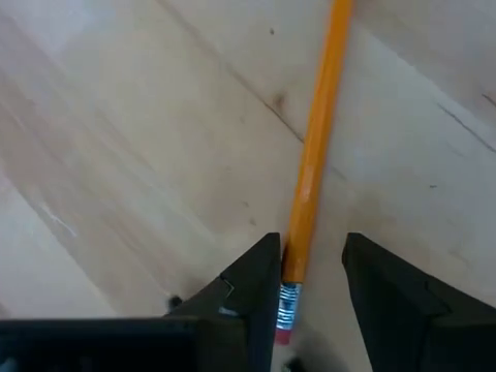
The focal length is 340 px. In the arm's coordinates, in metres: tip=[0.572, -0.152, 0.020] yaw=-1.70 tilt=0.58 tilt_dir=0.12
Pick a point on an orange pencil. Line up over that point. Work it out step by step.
Orange pencil: pixel (316, 140)
Going straight down, the gripper lands at: (314, 247)
Offset right in the image ≈ 0.003 m
Offset up in the image ≈ 0.033 m
Image right, in the arm's axes = (cos(yaw), sin(yaw)) = (cos(-1.70), sin(-1.70)) = (-0.129, -0.992)
Image up, in the arm's axes = (-sin(yaw), cos(yaw)) = (0.992, -0.129)
Move = offset right * image right + offset up * image up = 0.003 * (-0.129, -0.992) + 0.033 * (0.992, -0.129) = (0.032, -0.007) m
Goal = tip + move = (0.572, -0.152) + (0.032, -0.007) = (0.604, -0.159) m
Distance to move = sqrt(0.032^2 + (-0.007)^2) = 0.033 m
Lined up before the move (within 0.02 m)? 0.033 >= 0.02, so no
